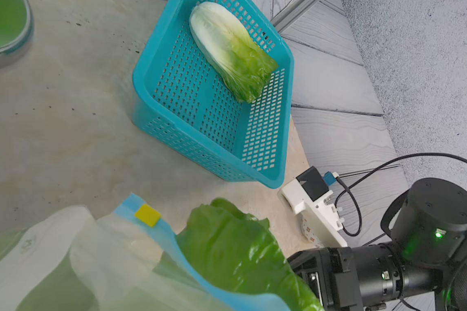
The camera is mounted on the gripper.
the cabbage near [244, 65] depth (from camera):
0.50m
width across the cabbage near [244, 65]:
0.09m
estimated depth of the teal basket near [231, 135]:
0.54m
